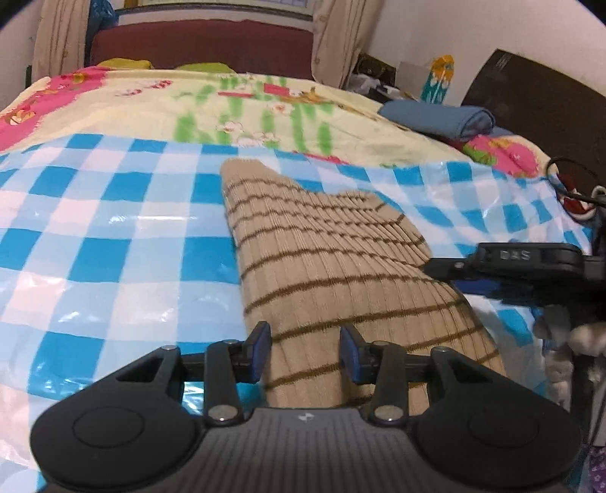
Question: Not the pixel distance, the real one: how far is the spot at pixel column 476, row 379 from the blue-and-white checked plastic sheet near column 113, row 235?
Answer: Close to 29.4 centimeters.

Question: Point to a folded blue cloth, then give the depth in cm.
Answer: column 439, row 117, 71.1 centimeters

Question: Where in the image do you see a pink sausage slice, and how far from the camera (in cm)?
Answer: I don't see any pink sausage slice in this image.

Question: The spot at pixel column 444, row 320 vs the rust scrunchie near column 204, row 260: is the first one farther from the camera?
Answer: I don't see any rust scrunchie in this image.

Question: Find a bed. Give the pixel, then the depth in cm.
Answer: column 212, row 102, 47.1 centimeters

